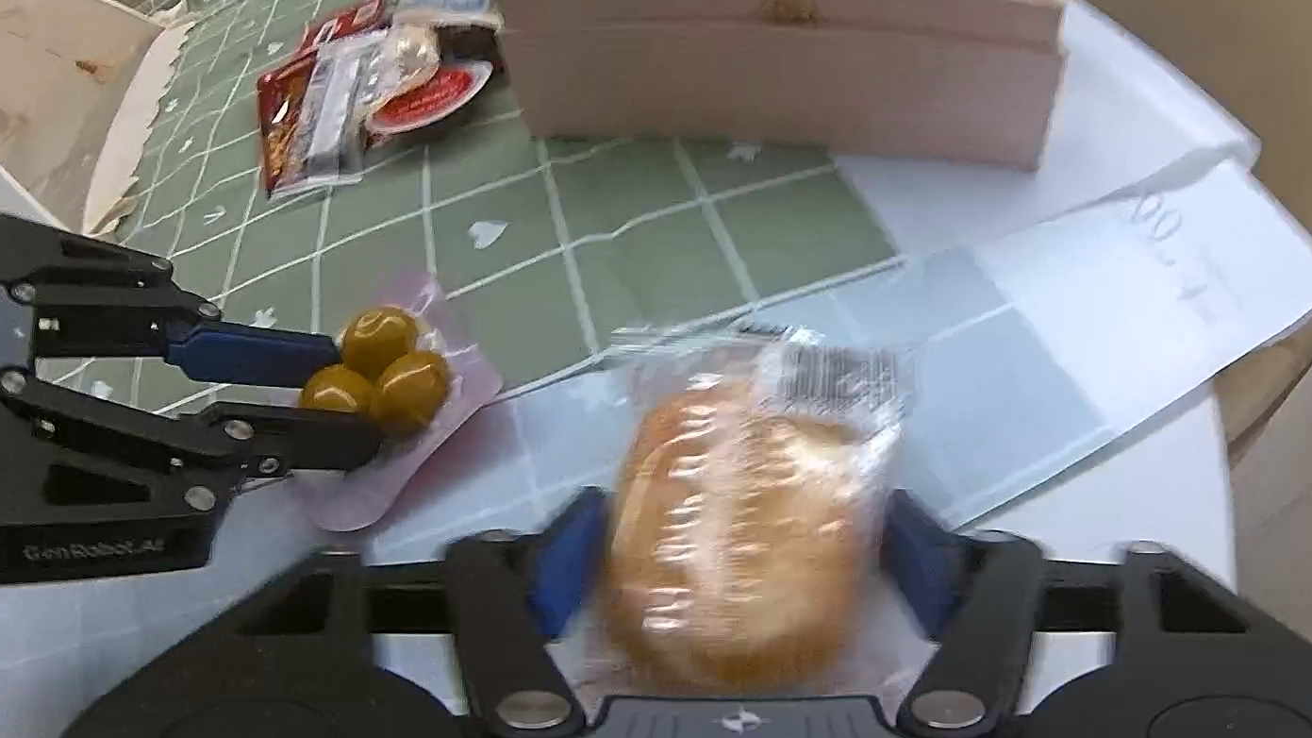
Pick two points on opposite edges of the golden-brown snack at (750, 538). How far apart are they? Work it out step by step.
Physical size ≈ 4.3 cm
Endpoints: (613, 518), (865, 556)
Size in pixels = √((865 − 613)² + (556 − 518)²) = 255 px
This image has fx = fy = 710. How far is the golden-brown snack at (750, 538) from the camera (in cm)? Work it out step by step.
Depth = focal length × physical size ÷ size in pixels = 710 × 4.3 ÷ 255 = 12.0 cm
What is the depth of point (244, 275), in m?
0.246
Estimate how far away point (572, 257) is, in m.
0.230
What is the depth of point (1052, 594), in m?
0.079
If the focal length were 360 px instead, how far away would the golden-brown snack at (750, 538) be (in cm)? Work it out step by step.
Depth = focal length × physical size ÷ size in pixels = 360 × 4.3 ÷ 255 = 6.1 cm
